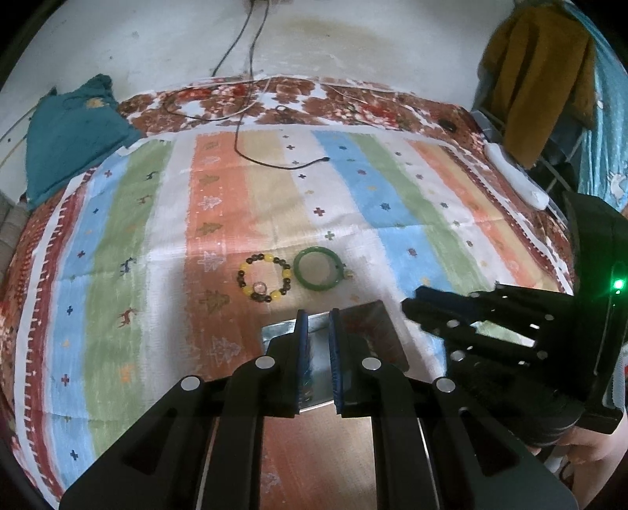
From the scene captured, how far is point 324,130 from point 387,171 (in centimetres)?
23.0

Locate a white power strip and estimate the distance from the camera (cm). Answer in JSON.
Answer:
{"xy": [518, 181], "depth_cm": 72.5}

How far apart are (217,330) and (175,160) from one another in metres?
0.411

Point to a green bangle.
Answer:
[319,268]

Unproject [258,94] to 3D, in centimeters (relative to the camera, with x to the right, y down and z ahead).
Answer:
(-20.9, -57.7, 68.6)

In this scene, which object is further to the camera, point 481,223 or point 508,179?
point 508,179

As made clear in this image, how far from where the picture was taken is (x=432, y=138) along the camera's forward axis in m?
0.808

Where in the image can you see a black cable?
[270, 165]

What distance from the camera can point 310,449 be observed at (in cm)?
20.7

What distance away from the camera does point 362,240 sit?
0.401 metres

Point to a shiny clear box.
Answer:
(369, 318)

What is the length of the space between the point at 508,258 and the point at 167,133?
96.9 cm

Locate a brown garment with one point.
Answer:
(538, 75)

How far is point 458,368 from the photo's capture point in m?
0.096

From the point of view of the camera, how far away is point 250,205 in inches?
16.11

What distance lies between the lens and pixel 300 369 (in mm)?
78

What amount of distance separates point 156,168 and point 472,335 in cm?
60.4

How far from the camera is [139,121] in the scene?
516mm

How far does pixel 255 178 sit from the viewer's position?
1.486 ft

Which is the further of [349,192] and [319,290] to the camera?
[349,192]

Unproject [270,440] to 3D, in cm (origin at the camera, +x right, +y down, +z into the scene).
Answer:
(-5.3, 19.9, 20.6)

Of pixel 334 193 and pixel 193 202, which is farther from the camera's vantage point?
pixel 334 193

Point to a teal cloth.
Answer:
(71, 130)
